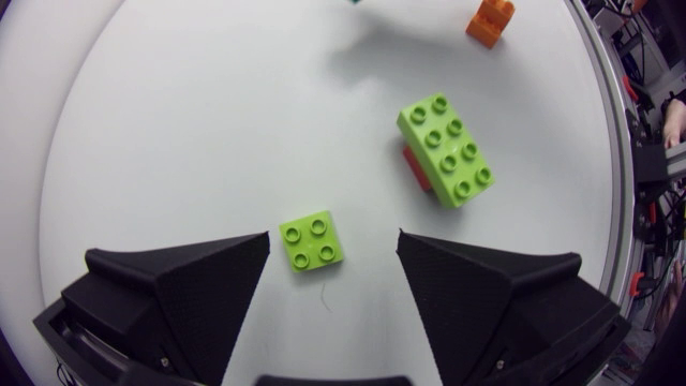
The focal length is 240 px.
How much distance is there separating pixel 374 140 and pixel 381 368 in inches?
6.64

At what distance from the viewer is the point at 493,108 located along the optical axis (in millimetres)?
165

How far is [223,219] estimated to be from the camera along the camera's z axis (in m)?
0.164

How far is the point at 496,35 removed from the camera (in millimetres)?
159

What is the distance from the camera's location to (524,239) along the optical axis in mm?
143

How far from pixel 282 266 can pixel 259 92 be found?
0.433ft

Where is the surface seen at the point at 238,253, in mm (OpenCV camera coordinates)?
(-36, 30, 85)

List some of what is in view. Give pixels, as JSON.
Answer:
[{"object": "red brick", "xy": [415, 169]}]

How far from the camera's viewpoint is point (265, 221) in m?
0.161

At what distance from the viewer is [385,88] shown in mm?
174

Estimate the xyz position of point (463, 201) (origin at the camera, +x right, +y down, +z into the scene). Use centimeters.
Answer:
(7.0, 1.4, 11.5)

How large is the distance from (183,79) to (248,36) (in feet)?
0.246

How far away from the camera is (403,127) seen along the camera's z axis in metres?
0.135

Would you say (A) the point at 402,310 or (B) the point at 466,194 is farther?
(A) the point at 402,310

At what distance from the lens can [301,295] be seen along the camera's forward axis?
0.492 feet

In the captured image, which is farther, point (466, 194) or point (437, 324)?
point (466, 194)

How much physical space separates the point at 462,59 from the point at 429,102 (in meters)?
0.095

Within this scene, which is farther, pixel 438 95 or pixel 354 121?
pixel 354 121
